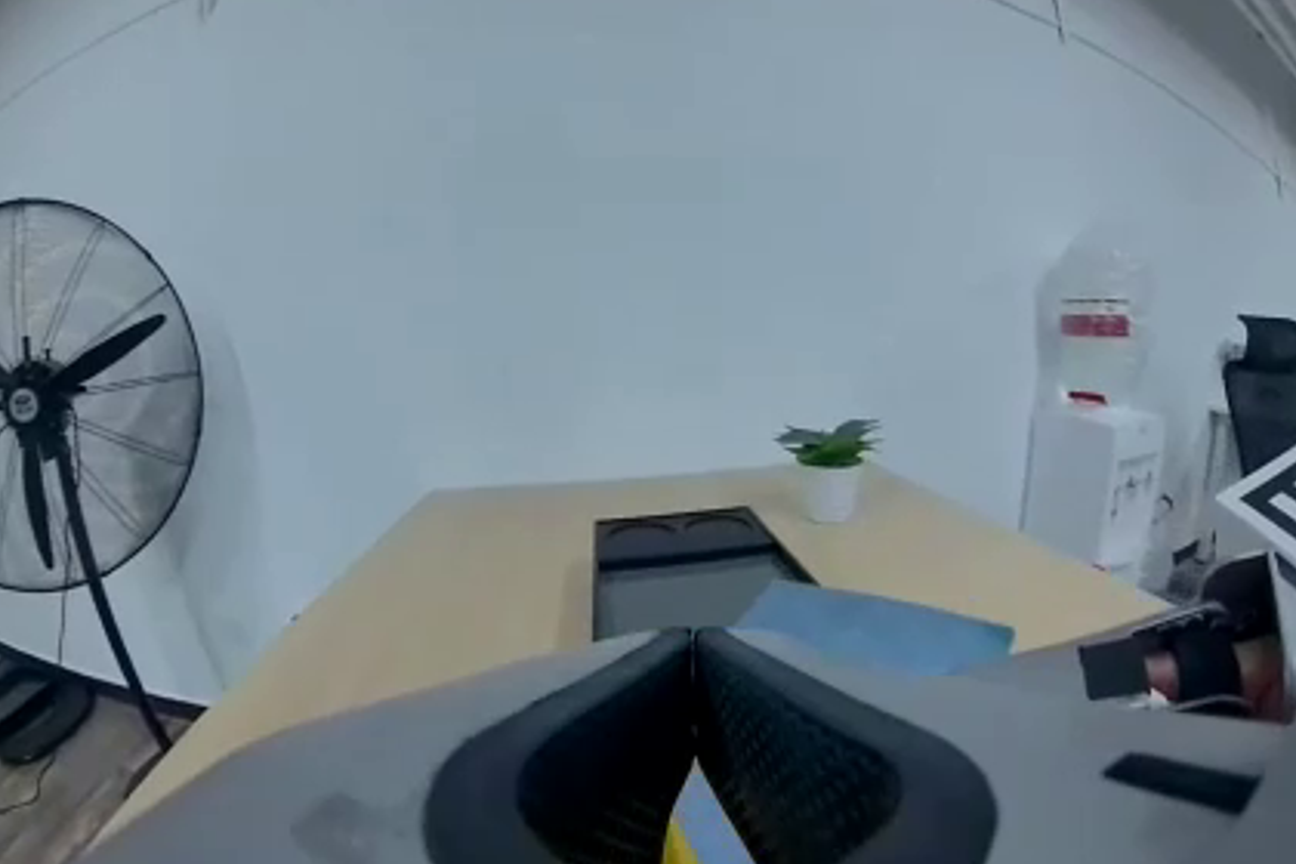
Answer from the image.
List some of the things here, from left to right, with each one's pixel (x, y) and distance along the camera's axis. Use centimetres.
1. black tray: [708, 566]; 46.9 cm
2. potted green plant: [831, 461]; 69.2 cm

